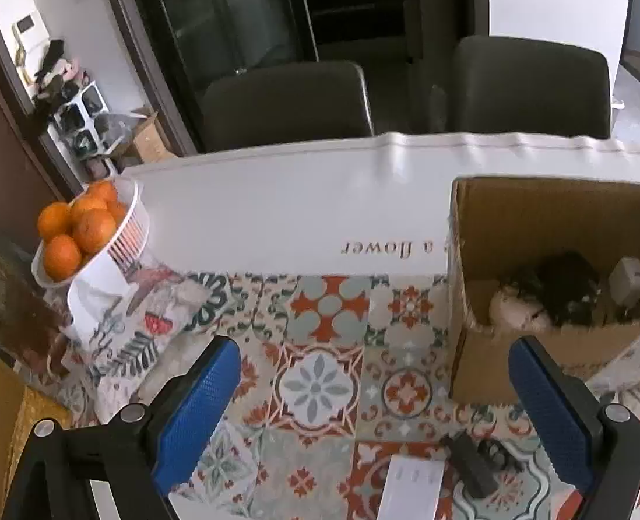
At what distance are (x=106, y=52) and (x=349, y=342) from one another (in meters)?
1.853

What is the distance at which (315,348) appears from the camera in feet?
1.263

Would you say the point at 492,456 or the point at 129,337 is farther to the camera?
the point at 129,337

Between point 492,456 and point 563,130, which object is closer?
point 492,456

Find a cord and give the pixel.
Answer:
(474, 463)

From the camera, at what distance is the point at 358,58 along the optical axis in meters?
2.659

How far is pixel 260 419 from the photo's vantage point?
349 millimetres

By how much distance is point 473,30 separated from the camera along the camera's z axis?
1.054 m

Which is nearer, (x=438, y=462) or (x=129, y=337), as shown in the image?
(x=438, y=462)

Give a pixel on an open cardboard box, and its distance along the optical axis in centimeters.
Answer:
(570, 218), 27.6 centimeters

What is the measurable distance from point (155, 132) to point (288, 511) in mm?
1841

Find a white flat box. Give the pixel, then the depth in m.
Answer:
(411, 495), 0.254 m

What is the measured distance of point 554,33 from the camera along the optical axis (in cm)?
94.8

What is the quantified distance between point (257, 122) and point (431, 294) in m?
0.514

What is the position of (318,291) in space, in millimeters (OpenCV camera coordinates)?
(-2, 38, 433)

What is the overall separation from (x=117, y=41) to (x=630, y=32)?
4.125m

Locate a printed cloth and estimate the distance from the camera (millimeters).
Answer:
(144, 312), 400 millimeters

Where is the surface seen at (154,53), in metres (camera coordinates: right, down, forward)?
(-0.863, -0.990, 1.430)

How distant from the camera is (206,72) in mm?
1552

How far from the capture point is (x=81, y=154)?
1.588 metres

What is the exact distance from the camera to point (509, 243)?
318 millimetres
